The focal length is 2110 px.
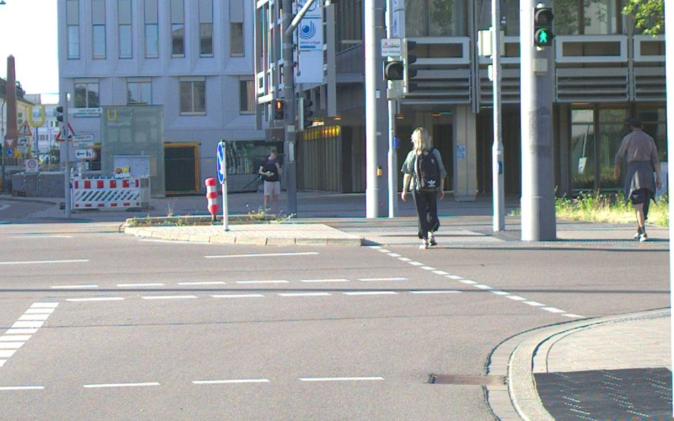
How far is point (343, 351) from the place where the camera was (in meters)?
15.3

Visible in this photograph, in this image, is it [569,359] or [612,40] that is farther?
[612,40]

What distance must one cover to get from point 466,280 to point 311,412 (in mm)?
11102

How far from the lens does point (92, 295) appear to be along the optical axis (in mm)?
21179

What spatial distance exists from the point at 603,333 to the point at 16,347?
15.3 feet

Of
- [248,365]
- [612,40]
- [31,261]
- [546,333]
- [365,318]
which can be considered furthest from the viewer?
[612,40]

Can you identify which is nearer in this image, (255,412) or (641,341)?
(255,412)

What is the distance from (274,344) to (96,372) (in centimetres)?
216

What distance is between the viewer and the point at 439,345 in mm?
15958

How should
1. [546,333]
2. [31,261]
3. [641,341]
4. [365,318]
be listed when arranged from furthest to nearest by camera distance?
[31,261], [365,318], [546,333], [641,341]

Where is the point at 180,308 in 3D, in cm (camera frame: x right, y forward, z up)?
(-145, 1960, -91)

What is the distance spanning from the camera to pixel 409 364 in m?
14.6

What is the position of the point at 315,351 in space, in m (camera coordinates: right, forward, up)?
(-0.16, 15.40, -1.02)

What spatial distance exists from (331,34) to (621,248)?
1562 inches

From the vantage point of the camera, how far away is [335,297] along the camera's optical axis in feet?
68.4

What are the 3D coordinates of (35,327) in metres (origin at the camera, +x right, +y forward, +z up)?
(-2.55, 17.80, -0.98)

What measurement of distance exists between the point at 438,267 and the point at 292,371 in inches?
429

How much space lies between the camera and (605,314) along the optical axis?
1912 centimetres

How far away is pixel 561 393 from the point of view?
13049mm

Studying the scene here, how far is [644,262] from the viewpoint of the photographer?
25.7 metres

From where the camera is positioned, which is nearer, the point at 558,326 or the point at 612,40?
the point at 558,326

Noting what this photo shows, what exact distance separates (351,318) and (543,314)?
1832 millimetres

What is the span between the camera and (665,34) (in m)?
66.5
